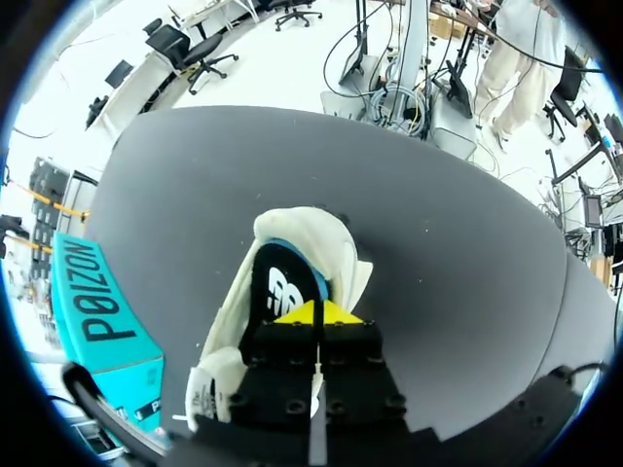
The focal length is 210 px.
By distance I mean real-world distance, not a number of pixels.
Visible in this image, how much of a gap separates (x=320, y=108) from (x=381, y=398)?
1387 mm

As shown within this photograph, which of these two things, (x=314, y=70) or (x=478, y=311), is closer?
(x=478, y=311)

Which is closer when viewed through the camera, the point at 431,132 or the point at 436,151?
the point at 436,151

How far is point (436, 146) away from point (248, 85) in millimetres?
1545

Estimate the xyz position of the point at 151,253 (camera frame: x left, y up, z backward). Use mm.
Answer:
(265, -39, -251)

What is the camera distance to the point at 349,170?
22.4 cm

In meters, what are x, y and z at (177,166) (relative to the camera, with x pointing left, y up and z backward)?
(0.235, 0.106, -0.281)

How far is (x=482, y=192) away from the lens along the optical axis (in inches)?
7.47

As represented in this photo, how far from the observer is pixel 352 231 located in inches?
8.17

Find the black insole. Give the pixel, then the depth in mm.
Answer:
(283,293), 123 mm

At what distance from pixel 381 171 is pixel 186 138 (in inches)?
13.26

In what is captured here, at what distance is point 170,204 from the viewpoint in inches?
10.37

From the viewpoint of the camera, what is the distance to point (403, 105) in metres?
0.815

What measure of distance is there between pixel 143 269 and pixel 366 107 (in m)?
1.010

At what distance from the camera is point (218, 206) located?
0.243 m

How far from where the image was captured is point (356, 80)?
2.528 feet

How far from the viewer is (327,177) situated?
226mm

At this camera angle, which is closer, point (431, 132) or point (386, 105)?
point (431, 132)
